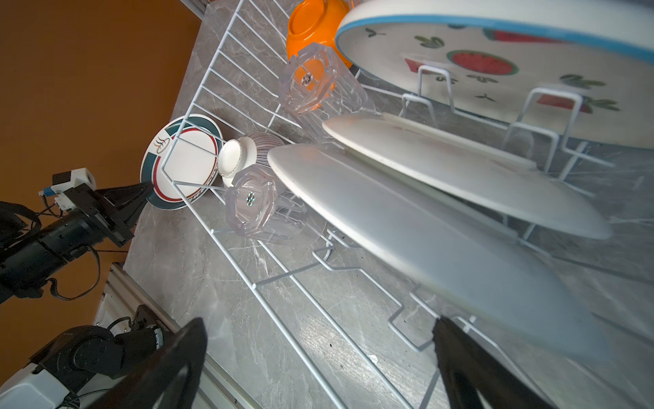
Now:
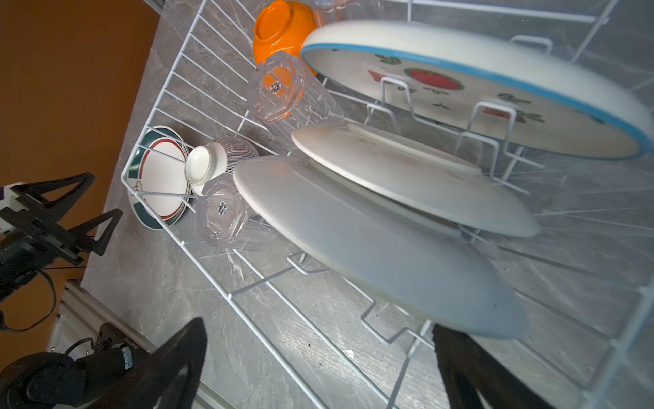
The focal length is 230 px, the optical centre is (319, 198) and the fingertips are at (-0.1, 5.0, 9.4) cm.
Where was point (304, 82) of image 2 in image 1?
[336, 73]
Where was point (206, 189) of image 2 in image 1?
[236, 180]
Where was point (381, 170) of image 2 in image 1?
[420, 157]
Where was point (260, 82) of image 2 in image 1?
[292, 75]
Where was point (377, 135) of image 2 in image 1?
[414, 123]
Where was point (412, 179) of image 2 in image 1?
[456, 167]
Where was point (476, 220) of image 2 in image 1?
[535, 214]
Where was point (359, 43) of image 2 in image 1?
[403, 12]
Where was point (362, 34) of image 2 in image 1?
[405, 4]
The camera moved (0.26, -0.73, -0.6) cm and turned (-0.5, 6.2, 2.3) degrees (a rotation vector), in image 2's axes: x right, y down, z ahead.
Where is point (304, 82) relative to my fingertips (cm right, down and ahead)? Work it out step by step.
In image 1: (336, 73)
Lens distortion: small
Without the rotation = (336, 73) rotated by (0.5, -6.2, -2.3) degrees = (306, 70)
Parallax in y = 70 − 82 = -12 px
Pixels from centre = 70 − 198 = -128 px
Depth = (focal length × move down − pixels from centre × move ahead) / parallax = (230 × (-0.73) − (-128) × (-0.6)) / (-12) = (-167.9 − 76.8) / (-12) = -244.7 / (-12) = 20.4 cm
Right of the camera ≈ -1.4 cm
Down from the camera ≈ -9.6 cm
Offset = (right, down, depth) − fingertips = (-1.4, -9.6, 20.4) − (-0.1, 5.0, 9.4) = (-1.3, -14.6, 11.0) cm
Between the fingers? no
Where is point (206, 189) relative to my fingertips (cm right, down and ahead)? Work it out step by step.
In image 1: (236, 180)
Lens distortion: small
Without the rotation = (236, 180) rotated by (0.5, -6.2, -2.3) degrees = (206, 181)
Parallax in y = 181 − 189 = -8 px, too small to triangulate
Depth by eye ≈ 23.3 cm
Right of the camera = (x − centre x) × depth / focal length = (206 − 319) × 23.3 / 230 = -11.4 cm
Down from the camera = (y − centre y) × depth / focal length = (189 − 198) × 23.3 / 230 = -0.9 cm
Offset = (right, down, depth) − fingertips = (-11.4, -0.9, 23.3) − (-0.1, 5.0, 9.4) = (-11.3, -5.9, 13.9) cm
Between the fingers? no
